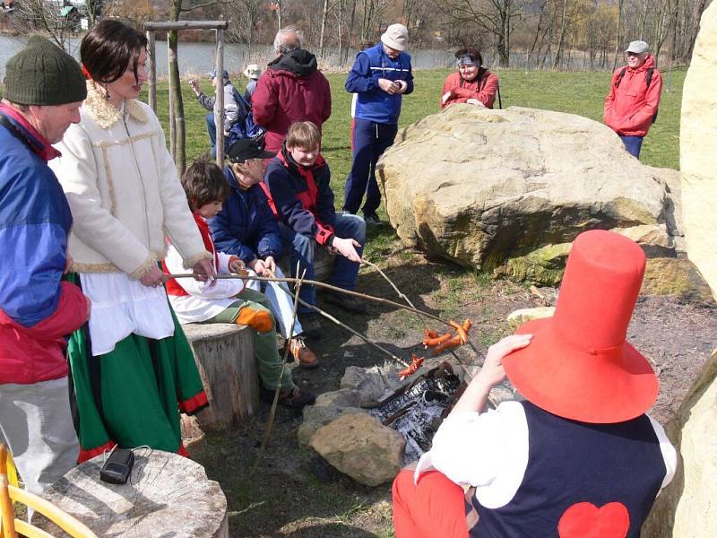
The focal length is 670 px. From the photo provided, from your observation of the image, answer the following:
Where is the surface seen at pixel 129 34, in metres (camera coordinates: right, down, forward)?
(-0.82, -0.84, 2.39)

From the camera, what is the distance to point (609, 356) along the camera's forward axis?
1.56 m

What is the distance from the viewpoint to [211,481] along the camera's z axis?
2.24m

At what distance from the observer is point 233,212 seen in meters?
4.13

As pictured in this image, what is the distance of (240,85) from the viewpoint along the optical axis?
53.8ft

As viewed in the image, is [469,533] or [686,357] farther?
[686,357]

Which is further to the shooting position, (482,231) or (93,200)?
(482,231)

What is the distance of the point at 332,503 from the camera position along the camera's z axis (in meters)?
3.00

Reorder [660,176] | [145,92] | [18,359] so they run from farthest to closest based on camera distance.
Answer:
[145,92]
[660,176]
[18,359]

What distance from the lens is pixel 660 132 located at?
38.3 feet

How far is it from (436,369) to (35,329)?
6.61ft

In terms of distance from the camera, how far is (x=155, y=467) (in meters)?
2.26

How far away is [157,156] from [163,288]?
53cm

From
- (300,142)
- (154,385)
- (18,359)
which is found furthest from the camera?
(300,142)

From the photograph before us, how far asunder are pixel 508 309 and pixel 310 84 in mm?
2458

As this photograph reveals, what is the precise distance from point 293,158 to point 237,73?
46.7 ft

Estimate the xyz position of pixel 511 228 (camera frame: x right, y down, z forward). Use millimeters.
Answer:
(1122, -299, 4922)

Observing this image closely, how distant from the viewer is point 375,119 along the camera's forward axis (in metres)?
6.14

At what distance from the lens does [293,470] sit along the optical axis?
10.6 feet

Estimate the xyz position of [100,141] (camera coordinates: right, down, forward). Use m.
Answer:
(-0.92, -0.46, 2.40)

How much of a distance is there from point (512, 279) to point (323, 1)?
26.9 m

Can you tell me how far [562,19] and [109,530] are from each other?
33.4 metres

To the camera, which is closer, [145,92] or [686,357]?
[686,357]
